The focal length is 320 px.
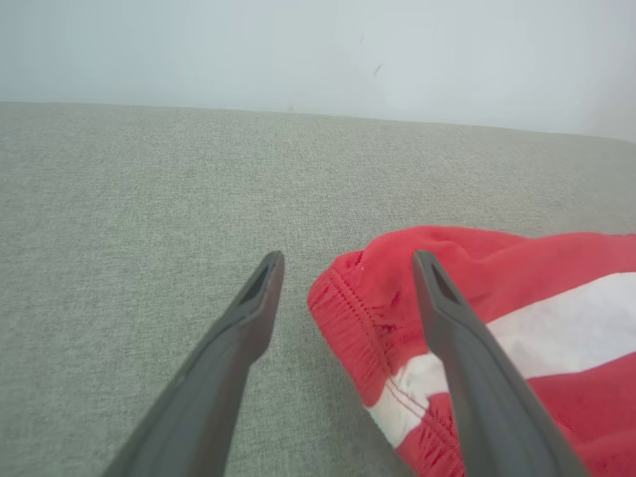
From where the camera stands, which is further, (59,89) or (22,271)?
(59,89)

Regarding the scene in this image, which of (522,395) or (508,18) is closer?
(522,395)

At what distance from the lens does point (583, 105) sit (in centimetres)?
56.0

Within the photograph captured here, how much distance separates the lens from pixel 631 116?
591 millimetres

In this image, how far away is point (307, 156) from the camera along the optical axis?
0.269m

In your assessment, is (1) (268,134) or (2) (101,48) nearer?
(1) (268,134)

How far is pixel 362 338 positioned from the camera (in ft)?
0.350

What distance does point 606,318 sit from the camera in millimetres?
138

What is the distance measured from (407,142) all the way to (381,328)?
261 mm

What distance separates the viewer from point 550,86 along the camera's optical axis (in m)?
0.524

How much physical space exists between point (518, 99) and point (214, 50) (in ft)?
1.622

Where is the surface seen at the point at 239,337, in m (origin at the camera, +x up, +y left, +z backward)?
(-0.024, 0.019, -0.077)

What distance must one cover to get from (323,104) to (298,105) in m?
0.038

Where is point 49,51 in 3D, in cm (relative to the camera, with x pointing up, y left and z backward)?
(22.1, 31.7, -39.2)

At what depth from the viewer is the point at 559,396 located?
0.124 m

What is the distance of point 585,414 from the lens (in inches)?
4.64

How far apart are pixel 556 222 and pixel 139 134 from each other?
1.150ft
